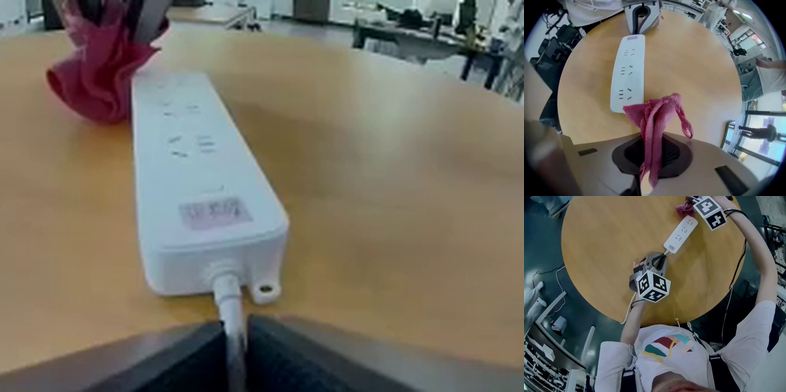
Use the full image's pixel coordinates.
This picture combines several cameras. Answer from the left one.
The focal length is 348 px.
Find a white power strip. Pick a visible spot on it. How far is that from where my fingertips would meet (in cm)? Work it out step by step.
Where the fingertips would meet: at (262, 306), depth ≈ 11.0 cm
White power strip: at (195, 183), depth ≈ 15.0 cm
Forward = object depth − fingertip depth = 15.0 − 11.0 = 4.0 cm
Right of the fingertips ≈ -2.7 cm
Down from the fingertips ≈ -3.7 cm
Distance = √(forward² + right² + down²) = √(4.0² + (-2.7)² + (-3.7)²) = 6.1 cm
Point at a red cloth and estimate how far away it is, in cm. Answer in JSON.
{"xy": [102, 68], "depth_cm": 23.8}
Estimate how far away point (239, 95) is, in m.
0.323
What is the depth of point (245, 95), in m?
0.325
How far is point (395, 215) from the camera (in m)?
0.189
